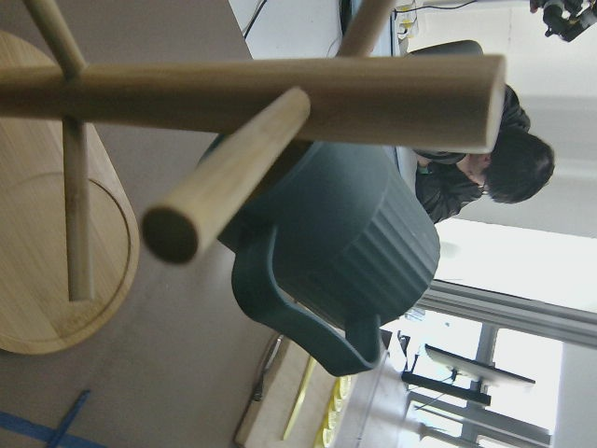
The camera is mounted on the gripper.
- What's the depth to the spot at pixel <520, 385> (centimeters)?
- approx. 129.1 cm
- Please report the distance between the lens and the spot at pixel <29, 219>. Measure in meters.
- approx. 0.292 m
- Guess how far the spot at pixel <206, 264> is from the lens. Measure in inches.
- approx. 18.3 in
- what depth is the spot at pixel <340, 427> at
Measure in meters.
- approx. 0.887 m
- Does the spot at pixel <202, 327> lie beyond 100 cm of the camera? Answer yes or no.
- no
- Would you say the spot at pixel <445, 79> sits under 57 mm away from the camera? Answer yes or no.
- no
